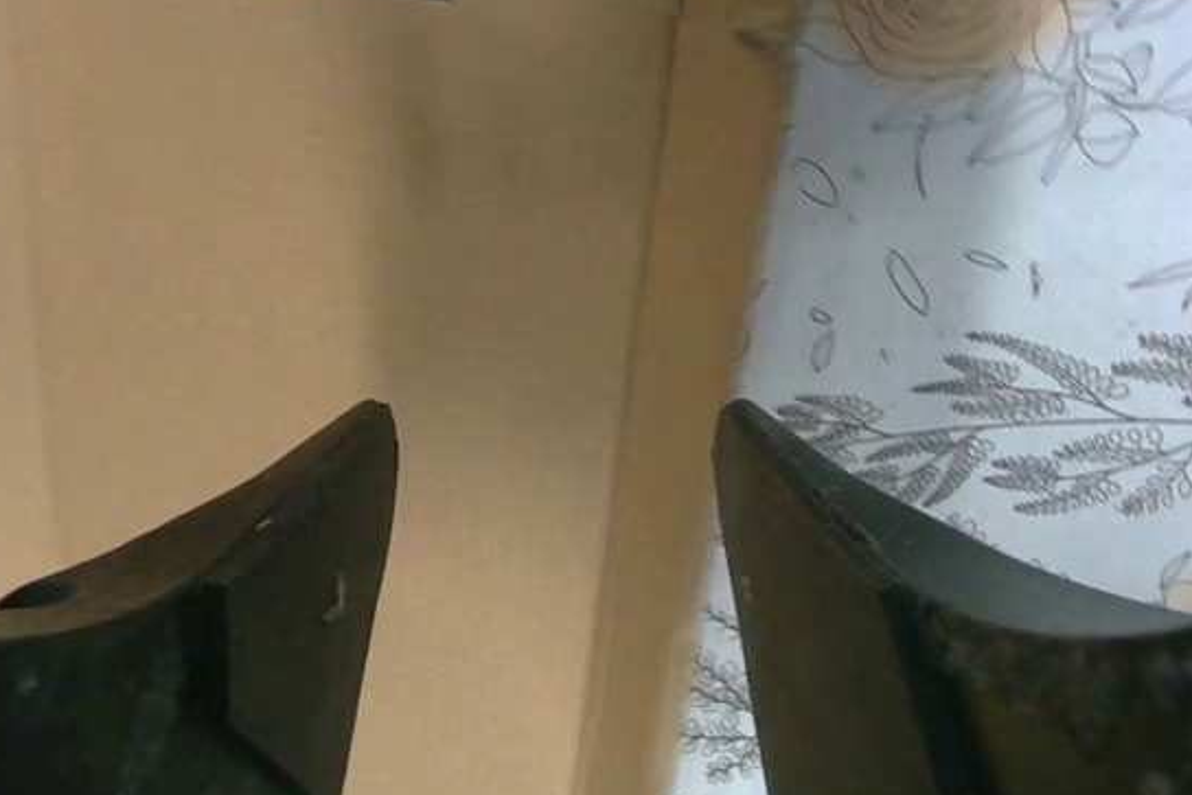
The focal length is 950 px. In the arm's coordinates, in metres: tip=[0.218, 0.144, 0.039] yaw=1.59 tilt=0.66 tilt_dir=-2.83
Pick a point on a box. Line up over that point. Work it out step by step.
Box: pixel (82, 206)
Going straight down, the gripper lands at: (599, 351)
Offset right in the picture ≈ -0.113 m
Offset up in the picture ≈ 0.026 m
Picture right, in the arm's axes = (cos(yaw), sin(yaw)) = (cos(1.59), sin(1.59)) = (-0.019, 1.000)
Picture up, in the arm's axes = (-sin(yaw), cos(yaw)) = (-1.000, -0.019)
Move = offset right × picture right + offset up × picture up = -0.113 × (-0.019, 1.000) + 0.026 × (-1.000, -0.019) = (-0.024, -0.113) m
Goal = tip + move = (0.218, 0.144) + (-0.024, -0.113) = (0.194, 0.031) m
Length of the move = √((-0.024)² + (-0.113)²) = 0.116 m
Lined up before the move (within 0.02 m)? 0.116 ≥ 0.02, so no
